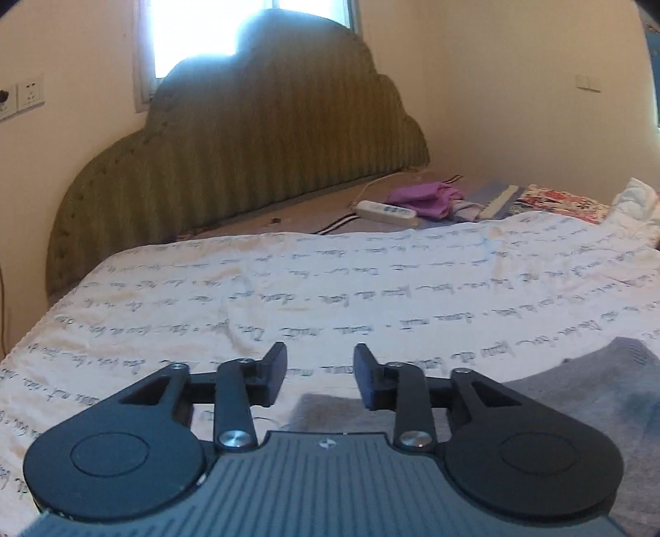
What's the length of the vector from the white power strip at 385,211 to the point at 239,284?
0.519 metres
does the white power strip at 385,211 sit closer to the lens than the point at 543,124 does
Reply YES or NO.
YES
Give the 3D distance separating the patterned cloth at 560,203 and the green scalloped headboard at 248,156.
1.152 metres
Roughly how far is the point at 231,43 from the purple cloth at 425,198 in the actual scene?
0.801 metres
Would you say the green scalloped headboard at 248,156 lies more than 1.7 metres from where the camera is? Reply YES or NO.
NO
